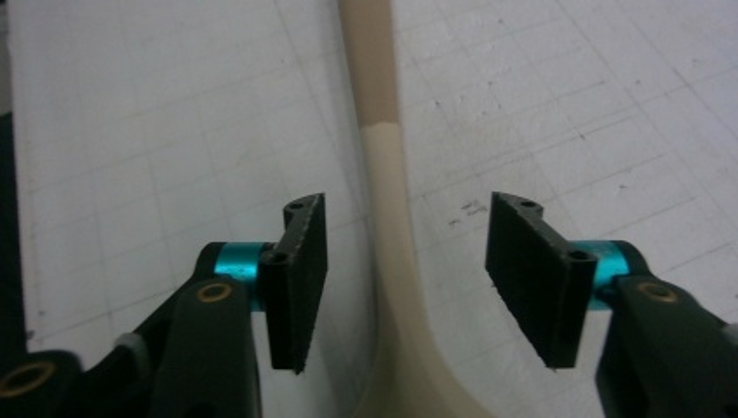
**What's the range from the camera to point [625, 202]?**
Roughly 14 centimetres from the viewpoint.

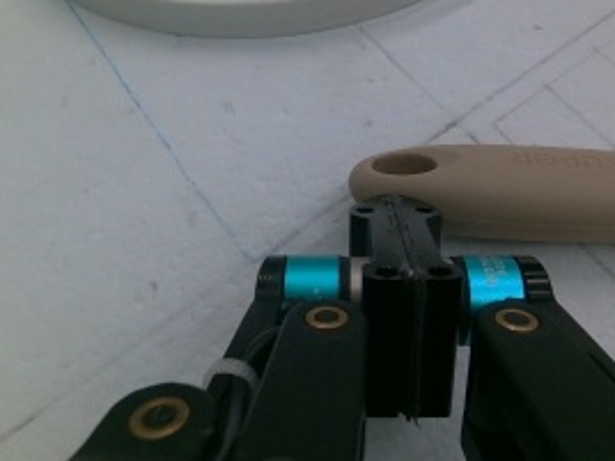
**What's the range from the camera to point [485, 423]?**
Roughly 7 centimetres from the viewpoint.

